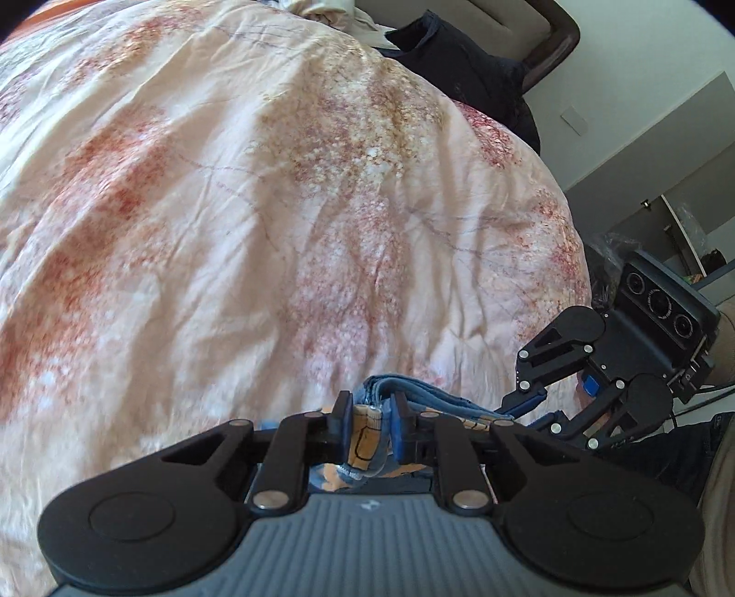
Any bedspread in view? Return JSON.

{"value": true}

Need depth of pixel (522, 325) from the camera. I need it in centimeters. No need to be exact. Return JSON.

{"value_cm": 36}

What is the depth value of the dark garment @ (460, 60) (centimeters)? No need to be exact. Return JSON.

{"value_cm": 46}

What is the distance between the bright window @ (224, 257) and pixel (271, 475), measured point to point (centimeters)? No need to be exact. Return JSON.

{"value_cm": null}

